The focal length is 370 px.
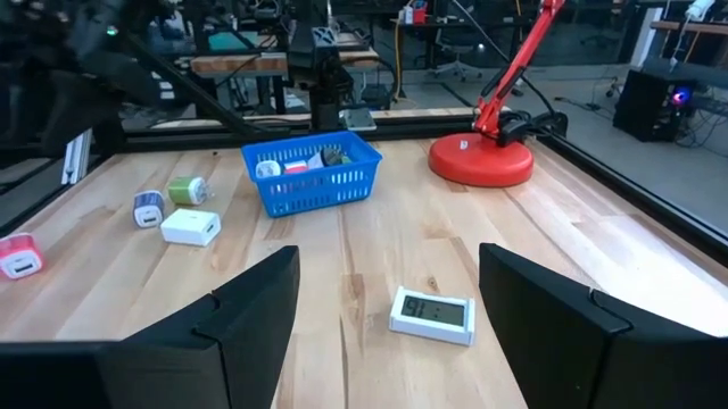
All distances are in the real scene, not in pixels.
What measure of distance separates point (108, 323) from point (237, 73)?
4.646 ft

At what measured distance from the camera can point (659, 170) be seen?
236.9 cm

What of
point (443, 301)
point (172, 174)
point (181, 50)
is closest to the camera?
point (443, 301)

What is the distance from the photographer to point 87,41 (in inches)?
13.76

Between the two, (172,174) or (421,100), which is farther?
(421,100)

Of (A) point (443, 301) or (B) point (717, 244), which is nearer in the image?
(A) point (443, 301)

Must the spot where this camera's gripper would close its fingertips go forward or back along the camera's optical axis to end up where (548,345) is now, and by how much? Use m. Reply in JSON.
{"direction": "back", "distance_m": 0.035}

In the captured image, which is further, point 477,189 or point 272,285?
point 477,189

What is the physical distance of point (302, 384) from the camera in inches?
9.78

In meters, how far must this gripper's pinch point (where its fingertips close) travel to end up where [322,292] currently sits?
0.227

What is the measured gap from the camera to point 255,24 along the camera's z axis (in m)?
1.676

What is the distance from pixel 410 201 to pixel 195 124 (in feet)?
1.537

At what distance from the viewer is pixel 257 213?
1.456 feet

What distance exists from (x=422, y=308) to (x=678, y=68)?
3664 mm

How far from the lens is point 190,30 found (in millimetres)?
1649

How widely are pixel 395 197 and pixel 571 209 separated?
0.210 metres

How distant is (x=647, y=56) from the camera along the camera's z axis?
123.59 inches

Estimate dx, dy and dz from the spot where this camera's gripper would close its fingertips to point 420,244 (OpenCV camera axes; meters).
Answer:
(0.050, 0.026, 0.274)

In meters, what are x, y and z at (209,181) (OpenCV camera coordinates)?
(-0.213, -0.028, 0.522)

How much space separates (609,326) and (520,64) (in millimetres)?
548

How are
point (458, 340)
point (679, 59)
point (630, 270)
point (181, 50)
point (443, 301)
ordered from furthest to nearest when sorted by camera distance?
point (679, 59)
point (181, 50)
point (630, 270)
point (443, 301)
point (458, 340)

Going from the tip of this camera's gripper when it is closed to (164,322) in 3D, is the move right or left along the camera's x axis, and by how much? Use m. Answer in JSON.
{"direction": "left", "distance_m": 0.044}

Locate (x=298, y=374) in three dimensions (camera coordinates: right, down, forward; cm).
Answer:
(-4.3, 12.0, 25.5)

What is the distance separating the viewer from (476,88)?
4.235m

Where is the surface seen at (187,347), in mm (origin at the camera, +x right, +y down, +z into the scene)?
(-24, 20, 52)

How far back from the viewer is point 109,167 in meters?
0.569
